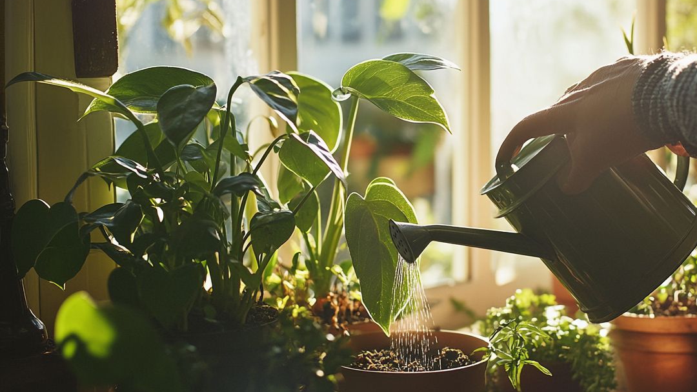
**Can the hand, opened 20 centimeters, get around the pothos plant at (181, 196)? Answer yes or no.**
no

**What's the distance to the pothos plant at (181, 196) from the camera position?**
roughly 128.5 centimeters

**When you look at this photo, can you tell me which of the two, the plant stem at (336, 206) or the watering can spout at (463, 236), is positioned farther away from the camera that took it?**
the plant stem

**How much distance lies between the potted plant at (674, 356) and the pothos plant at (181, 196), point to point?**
roughly 75.3 centimeters

